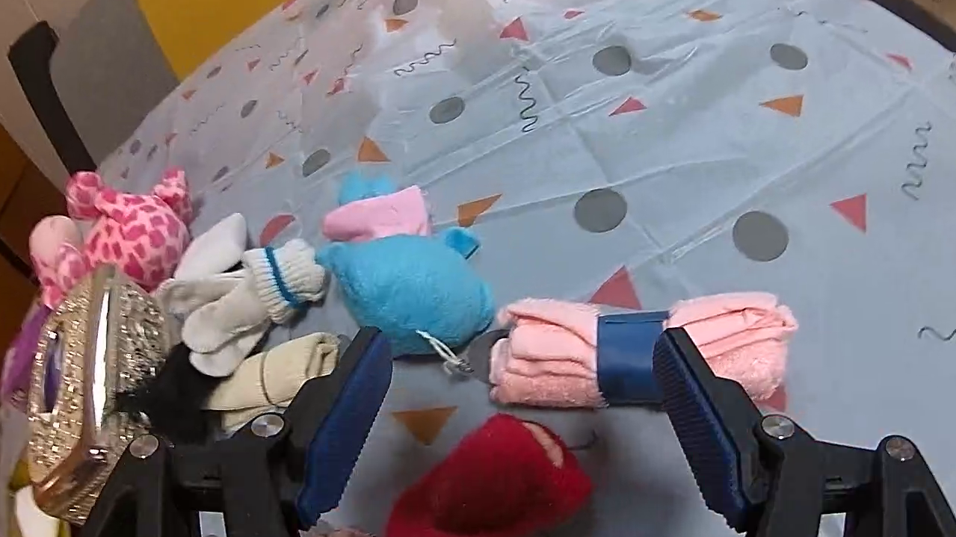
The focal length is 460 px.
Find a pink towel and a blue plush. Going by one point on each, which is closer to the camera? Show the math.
Pink towel: pixel (401, 210), depth ≈ 26.3 cm
Blue plush: pixel (401, 285), depth ≈ 19.5 cm
Compare the depths: 19.5 < 26.3
Closer to the camera: blue plush
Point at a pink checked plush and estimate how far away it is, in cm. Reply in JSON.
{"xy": [139, 234], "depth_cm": 29.7}
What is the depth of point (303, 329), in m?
0.269
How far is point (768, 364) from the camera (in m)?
0.145
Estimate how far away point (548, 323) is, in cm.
18.5
